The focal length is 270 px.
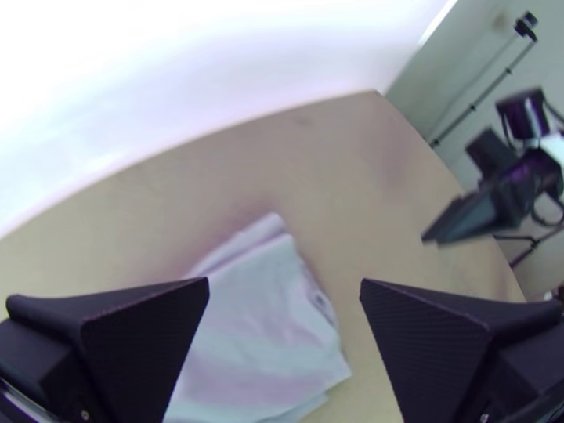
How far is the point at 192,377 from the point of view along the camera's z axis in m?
0.240

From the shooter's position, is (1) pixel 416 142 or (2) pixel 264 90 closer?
(2) pixel 264 90

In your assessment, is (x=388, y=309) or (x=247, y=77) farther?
(x=247, y=77)

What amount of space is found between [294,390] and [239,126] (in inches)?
15.34

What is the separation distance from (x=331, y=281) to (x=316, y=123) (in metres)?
0.294

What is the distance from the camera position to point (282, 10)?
30.1 cm

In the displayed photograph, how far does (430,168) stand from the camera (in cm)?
55.7

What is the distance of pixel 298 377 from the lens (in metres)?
0.275

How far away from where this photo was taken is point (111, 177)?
312mm

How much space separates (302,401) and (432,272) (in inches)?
12.15

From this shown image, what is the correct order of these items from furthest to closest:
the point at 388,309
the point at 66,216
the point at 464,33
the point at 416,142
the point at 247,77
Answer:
the point at 464,33 > the point at 416,142 > the point at 247,77 > the point at 66,216 > the point at 388,309

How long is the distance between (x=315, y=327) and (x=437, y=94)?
1.546 metres

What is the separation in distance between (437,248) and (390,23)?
510mm

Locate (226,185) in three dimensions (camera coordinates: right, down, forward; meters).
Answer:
(-0.075, -0.036, 0.364)

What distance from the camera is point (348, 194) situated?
0.428 metres

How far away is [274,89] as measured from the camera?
458 millimetres

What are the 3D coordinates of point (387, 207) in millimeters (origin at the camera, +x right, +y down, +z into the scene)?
(182, -6, 445)

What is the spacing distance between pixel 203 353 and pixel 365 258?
0.845 ft

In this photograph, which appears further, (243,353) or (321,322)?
(321,322)

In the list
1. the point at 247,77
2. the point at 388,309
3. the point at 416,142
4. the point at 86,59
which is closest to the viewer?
the point at 388,309

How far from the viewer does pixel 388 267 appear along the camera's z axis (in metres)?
0.388

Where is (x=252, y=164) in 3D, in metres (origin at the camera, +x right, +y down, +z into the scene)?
(-0.043, -0.070, 0.395)

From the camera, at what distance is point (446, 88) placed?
1.221 metres
